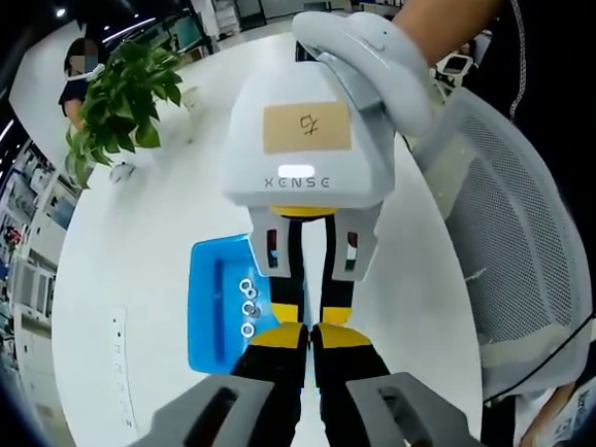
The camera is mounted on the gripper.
Pixel column 168, row 370 to pixel column 266, row 117, how far, in inches? Leave out the unit.
Answer:
14.5
Based on this photo, what's the distance between pixel column 143, row 160 and pixel column 350, row 262, in inches? Leave out the unit.
Answer:
26.6
I'm checking: pixel column 350, row 262 further than 2 inches from the camera?
Answer:
Yes.
